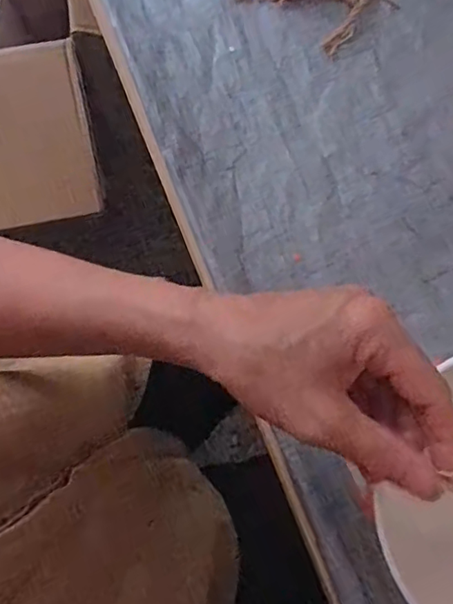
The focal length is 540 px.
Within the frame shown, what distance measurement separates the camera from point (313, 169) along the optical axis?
462 mm

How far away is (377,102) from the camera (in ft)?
1.545

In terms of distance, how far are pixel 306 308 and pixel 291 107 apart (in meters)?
0.271

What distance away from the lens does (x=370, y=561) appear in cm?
44.8

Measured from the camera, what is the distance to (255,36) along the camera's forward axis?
0.469 meters

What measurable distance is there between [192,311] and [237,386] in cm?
4.2

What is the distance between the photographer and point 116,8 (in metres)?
0.461

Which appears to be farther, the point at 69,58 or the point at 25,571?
the point at 69,58

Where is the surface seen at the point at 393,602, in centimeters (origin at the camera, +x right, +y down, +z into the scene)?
(12.0, 21.3, 43.3)

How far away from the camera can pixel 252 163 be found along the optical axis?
46.1 centimetres

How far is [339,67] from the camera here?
472mm

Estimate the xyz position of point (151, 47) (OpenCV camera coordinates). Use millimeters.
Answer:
(-67, -227, 456)

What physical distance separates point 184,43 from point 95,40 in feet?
0.845

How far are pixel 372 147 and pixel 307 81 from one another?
8.5cm

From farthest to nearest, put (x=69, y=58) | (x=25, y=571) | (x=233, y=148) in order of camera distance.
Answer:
(x=69, y=58), (x=233, y=148), (x=25, y=571)

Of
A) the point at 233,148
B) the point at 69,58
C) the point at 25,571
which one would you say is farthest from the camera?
the point at 69,58

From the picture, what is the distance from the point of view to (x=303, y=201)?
45.9cm

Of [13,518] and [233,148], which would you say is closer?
[13,518]

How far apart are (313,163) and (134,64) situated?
179 mm

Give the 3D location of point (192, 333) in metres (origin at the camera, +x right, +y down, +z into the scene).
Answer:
(-0.016, 0.014, 0.265)

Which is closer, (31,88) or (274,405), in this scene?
(274,405)

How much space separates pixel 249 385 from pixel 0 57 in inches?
23.77

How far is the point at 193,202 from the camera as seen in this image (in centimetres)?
45.6
